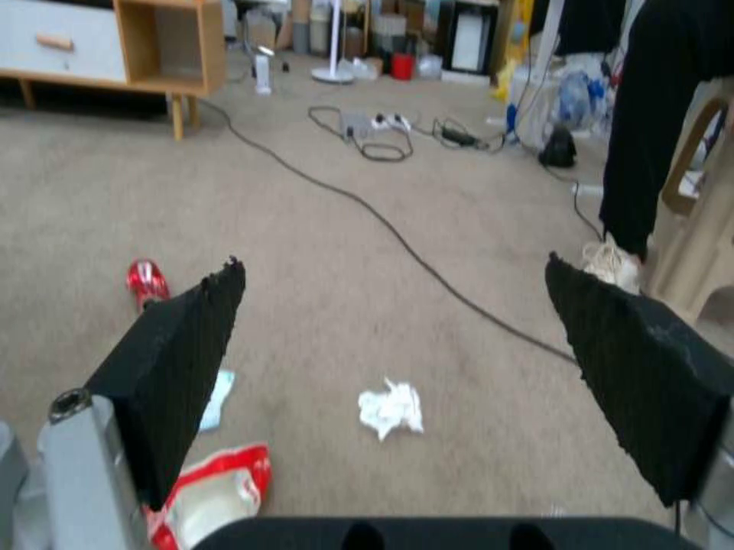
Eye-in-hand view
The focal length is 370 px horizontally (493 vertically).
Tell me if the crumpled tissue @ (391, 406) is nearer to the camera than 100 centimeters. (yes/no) Yes.
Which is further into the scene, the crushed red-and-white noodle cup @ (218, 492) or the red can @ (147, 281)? Probably the red can.
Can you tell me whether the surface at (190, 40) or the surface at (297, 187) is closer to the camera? Should be the surface at (297, 187).
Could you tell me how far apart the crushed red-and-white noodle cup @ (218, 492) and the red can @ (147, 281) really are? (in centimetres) ~44.1 centimeters
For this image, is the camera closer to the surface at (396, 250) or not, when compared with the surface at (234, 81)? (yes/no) Yes.
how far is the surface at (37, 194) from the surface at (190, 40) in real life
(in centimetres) It comes to 82.9 centimeters.
